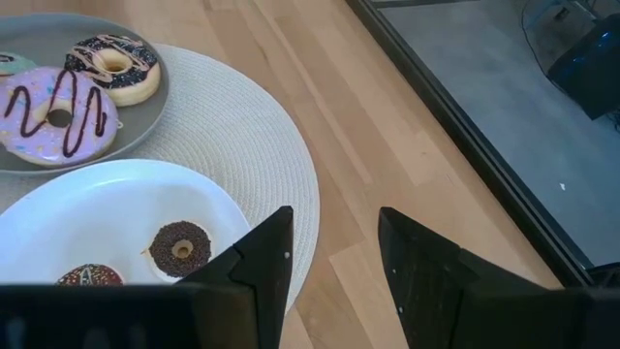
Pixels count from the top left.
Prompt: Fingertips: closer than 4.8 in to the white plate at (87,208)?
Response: Nope.

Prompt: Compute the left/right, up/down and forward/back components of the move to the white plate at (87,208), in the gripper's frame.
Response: The fingertips will meet the white plate at (87,208) after a gripper-frame move of 7.6 in to the left, 2.5 in down and 5.3 in forward.

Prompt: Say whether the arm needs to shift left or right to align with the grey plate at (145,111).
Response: Compared with the jaws, the grey plate at (145,111) is off to the left.

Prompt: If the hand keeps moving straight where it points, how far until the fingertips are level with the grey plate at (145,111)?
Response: The axial distance from the jaws to the grey plate at (145,111) is 8.6 in.

